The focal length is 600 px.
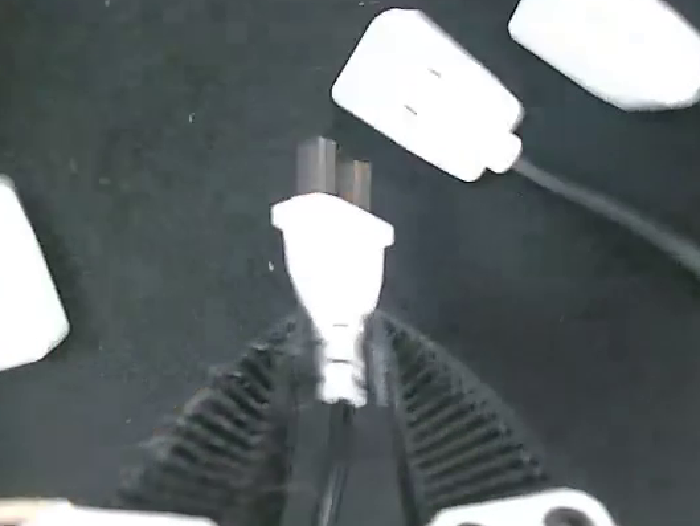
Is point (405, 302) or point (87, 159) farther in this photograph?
point (405, 302)

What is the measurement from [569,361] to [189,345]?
0.136m

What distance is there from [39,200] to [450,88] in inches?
4.95

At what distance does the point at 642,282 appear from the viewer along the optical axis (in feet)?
0.709

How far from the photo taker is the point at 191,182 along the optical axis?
186 millimetres

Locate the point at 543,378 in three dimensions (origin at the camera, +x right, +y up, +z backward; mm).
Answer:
(72, -43, -223)

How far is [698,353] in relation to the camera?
0.228 meters

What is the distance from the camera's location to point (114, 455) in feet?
0.688

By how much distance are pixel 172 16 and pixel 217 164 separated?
0.043 meters

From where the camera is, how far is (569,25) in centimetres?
16.0

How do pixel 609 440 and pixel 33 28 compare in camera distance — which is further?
pixel 609 440

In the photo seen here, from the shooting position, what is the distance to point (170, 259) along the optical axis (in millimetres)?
192

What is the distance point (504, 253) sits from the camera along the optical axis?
0.676 feet

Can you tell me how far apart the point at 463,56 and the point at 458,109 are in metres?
0.014

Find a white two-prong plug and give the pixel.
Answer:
(331, 249)

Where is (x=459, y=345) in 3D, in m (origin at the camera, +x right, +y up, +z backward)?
(0.039, -0.029, -0.214)

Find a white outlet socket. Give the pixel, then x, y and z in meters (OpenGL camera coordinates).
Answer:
(430, 96), at (0.023, 0.047, -0.168)

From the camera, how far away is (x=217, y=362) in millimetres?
204

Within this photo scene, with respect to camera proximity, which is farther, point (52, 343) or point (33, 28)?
point (52, 343)
